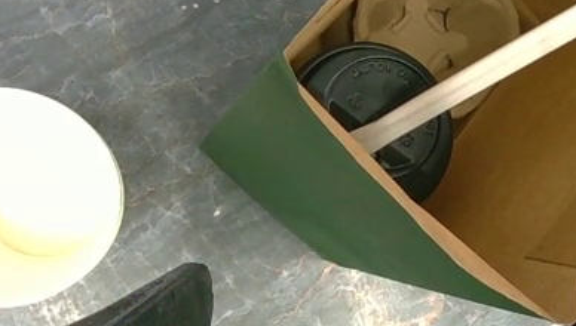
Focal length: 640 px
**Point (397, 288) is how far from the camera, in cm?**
around 43.8 centimeters

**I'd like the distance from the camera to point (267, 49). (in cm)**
around 43.5 centimeters

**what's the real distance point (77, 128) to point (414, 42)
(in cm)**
around 21.8 centimeters

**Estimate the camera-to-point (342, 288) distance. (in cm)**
around 43.1 centimeters

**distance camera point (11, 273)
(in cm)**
around 30.7 centimeters

